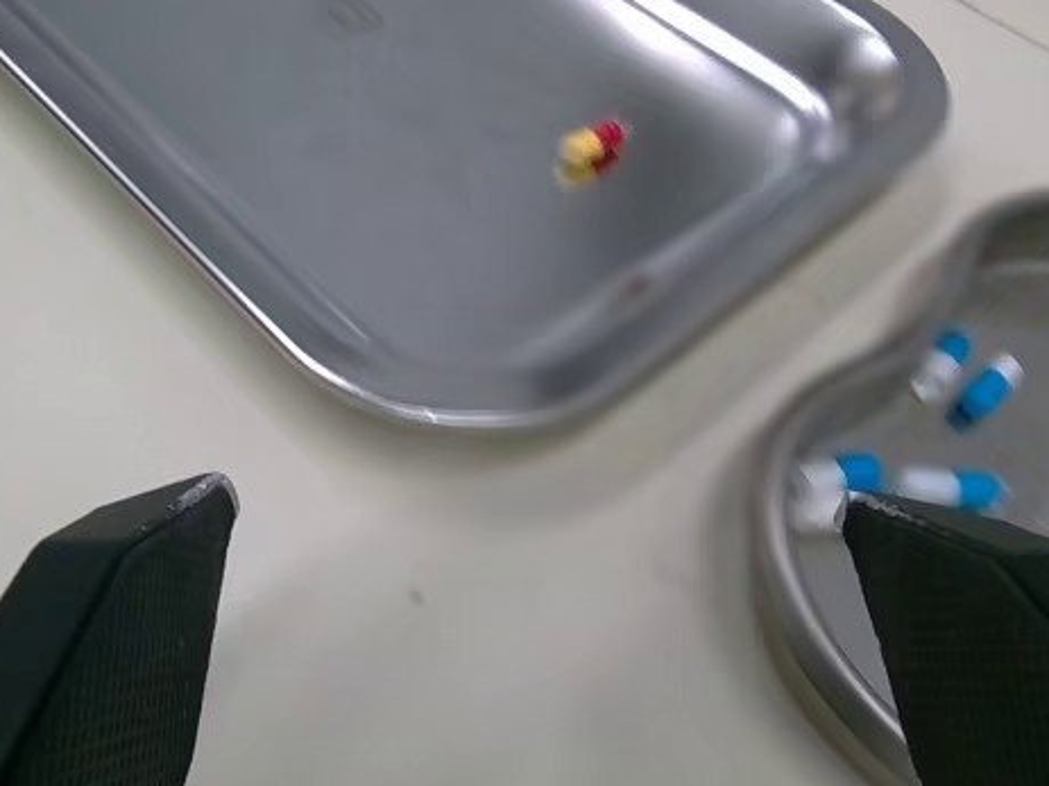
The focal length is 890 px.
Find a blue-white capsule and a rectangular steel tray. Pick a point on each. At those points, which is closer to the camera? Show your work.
Blue-white capsule: at (968, 490), depth ≈ 18.5 cm
Rectangular steel tray: at (334, 89), depth ≈ 24.6 cm
Compare the depths: 18.5 < 24.6
Closer to the camera: blue-white capsule
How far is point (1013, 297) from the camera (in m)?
0.223
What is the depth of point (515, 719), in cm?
15.8
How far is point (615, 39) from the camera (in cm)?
27.1
